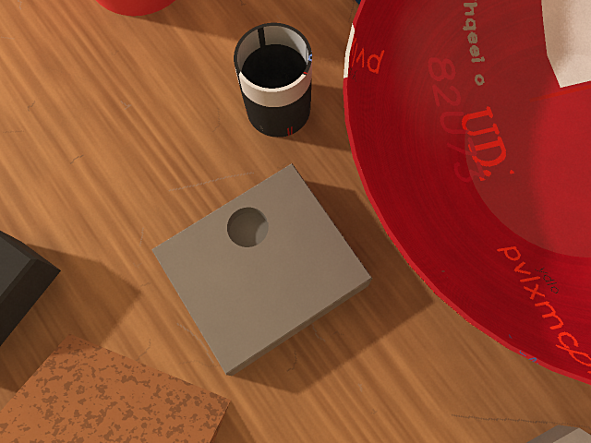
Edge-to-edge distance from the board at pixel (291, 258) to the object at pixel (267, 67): 21mm
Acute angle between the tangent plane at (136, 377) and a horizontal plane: 38 degrees
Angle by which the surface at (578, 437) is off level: 0 degrees
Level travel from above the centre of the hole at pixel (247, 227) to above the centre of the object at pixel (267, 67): 67mm
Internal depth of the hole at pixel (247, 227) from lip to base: 8mm
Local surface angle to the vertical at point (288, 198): 90 degrees
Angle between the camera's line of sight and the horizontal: 74 degrees
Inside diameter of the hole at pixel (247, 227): 18mm
